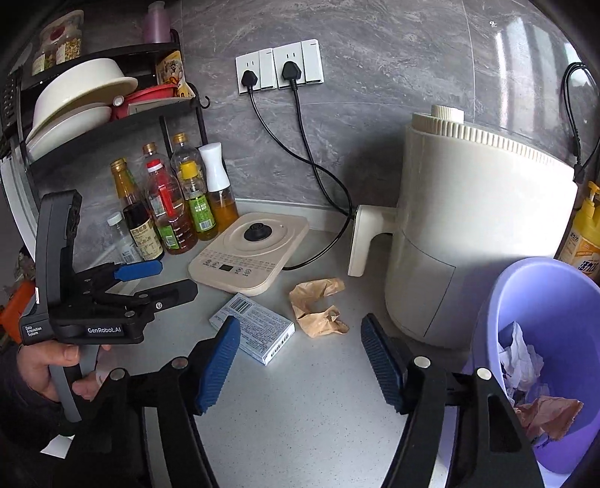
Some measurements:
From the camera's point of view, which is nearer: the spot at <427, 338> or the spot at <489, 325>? The spot at <489, 325>
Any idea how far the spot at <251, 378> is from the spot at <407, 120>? About 44.5 cm
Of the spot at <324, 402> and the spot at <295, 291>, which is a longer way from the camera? The spot at <295, 291>
